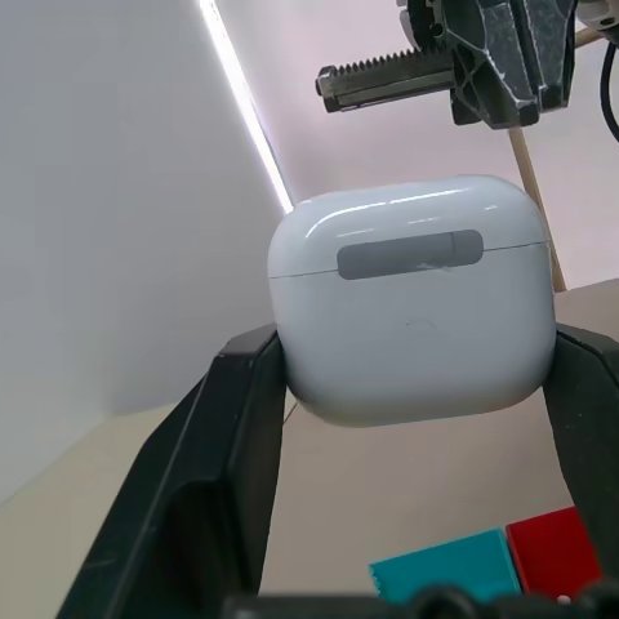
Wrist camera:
In reality, the white case at (x=412, y=289) is 0.047 metres wide.
Along the camera's viewing axis, the white case at (x=412, y=289) is 0.086 metres out.
